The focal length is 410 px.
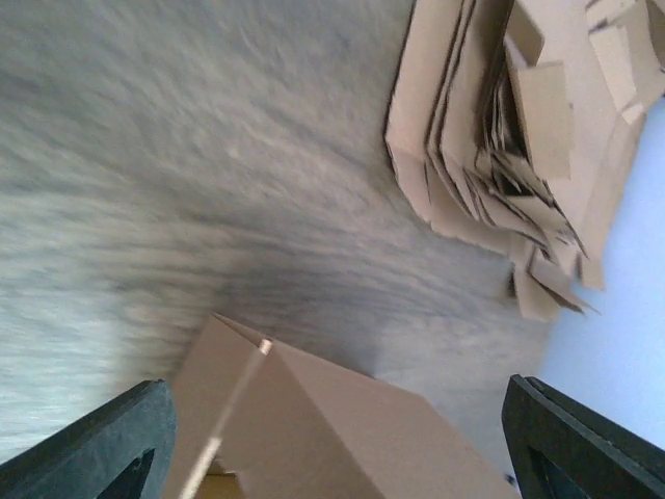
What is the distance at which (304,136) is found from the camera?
0.243 m

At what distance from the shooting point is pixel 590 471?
6.6 centimetres

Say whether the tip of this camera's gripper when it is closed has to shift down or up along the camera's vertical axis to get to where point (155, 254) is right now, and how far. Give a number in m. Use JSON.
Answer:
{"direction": "up", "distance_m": 0.034}

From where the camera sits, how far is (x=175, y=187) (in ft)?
0.642

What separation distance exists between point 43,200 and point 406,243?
252 mm

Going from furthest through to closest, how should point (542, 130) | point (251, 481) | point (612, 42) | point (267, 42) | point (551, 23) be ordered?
point (612, 42) → point (551, 23) → point (542, 130) → point (267, 42) → point (251, 481)

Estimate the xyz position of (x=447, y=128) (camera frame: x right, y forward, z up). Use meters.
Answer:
(0.087, 0.319, 0.098)

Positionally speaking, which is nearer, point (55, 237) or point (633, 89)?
point (55, 237)

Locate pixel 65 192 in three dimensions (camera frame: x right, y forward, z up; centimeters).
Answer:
(-11.1, 16.5, 2.5)

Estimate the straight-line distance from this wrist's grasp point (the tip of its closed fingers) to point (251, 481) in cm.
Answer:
9.0

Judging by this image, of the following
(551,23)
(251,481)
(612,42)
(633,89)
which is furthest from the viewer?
(633,89)

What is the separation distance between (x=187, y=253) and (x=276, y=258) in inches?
2.24

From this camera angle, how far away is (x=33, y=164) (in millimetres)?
156

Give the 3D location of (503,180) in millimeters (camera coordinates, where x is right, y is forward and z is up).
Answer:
(158, 384, 69)

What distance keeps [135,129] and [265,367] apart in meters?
0.120

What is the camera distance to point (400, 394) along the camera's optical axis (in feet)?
0.969

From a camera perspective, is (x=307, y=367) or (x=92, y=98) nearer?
(x=92, y=98)

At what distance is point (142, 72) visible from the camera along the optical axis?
6.88 inches

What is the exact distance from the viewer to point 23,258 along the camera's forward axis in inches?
6.29

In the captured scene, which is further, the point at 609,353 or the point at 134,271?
the point at 609,353

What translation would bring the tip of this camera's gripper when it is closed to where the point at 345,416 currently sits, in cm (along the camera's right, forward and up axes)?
(0.3, 7.9, -3.5)

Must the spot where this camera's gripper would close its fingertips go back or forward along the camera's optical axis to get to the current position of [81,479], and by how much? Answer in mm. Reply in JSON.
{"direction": "back", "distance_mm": 30}

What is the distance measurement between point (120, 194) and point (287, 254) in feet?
0.336

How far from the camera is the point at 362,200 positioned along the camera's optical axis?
290mm

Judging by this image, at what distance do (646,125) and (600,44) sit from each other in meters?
0.331

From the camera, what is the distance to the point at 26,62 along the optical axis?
0.485 ft

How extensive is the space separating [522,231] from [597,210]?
349 millimetres
